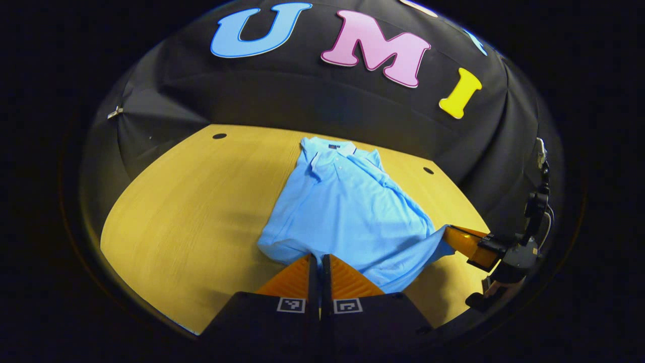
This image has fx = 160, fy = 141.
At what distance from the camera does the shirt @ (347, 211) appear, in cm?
about 29.8 centimeters
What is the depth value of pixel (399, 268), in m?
about 0.168 meters
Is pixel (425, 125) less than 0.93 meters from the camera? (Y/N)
Y
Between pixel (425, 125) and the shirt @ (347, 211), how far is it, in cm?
about 56.5 centimeters
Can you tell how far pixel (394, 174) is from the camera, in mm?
about 482 millimeters
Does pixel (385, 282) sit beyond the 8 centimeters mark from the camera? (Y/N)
Y
